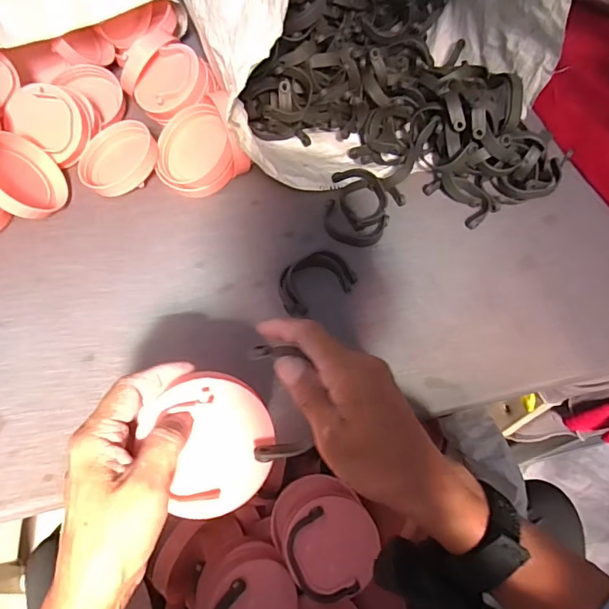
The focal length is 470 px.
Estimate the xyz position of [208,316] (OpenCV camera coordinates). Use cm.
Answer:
(-9.8, 1.2, 48.0)

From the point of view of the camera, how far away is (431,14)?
0.71 metres

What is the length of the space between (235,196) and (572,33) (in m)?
0.76

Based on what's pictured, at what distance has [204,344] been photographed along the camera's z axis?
46.2cm

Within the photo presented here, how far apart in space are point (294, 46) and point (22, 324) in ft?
1.45

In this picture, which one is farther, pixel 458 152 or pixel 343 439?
pixel 458 152

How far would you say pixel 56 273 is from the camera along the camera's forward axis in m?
0.50

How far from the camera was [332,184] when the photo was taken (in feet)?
1.92

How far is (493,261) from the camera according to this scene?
1.798 ft

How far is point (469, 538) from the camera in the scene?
0.886 ft

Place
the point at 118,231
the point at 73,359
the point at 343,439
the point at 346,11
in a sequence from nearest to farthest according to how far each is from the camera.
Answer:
1. the point at 343,439
2. the point at 73,359
3. the point at 118,231
4. the point at 346,11

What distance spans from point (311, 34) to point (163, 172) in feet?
0.80

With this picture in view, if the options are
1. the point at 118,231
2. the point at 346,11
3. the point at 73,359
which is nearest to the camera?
the point at 73,359

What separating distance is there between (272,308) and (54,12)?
465mm

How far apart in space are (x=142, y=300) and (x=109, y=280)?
0.05 metres

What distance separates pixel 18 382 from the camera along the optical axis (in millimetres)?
436

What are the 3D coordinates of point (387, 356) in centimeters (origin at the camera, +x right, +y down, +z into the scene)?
(8.3, 5.2, 47.5)

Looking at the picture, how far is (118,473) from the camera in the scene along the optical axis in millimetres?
269

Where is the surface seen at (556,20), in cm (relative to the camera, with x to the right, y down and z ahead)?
(27.1, -30.6, 51.1)

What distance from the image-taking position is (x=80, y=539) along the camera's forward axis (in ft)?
0.82

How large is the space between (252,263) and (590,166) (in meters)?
0.48

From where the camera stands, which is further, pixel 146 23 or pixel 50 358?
pixel 146 23

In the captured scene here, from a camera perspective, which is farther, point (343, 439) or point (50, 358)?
point (50, 358)
